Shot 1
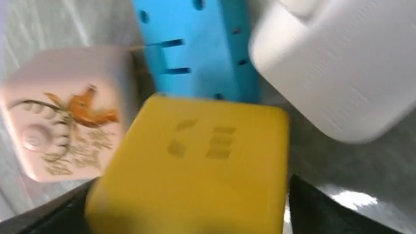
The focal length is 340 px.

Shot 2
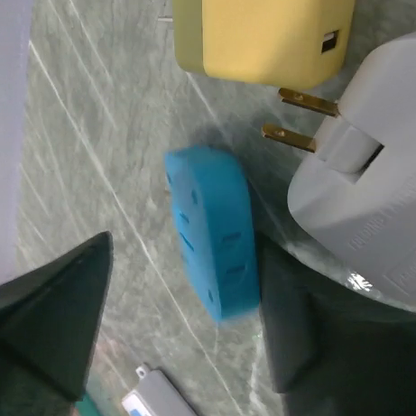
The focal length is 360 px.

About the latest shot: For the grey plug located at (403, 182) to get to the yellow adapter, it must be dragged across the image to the left.
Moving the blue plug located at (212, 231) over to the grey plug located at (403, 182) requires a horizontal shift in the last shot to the right.
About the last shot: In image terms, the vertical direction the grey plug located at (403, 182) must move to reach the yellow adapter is up.
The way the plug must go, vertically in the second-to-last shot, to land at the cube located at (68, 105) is up.
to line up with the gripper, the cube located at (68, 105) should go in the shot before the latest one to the right.
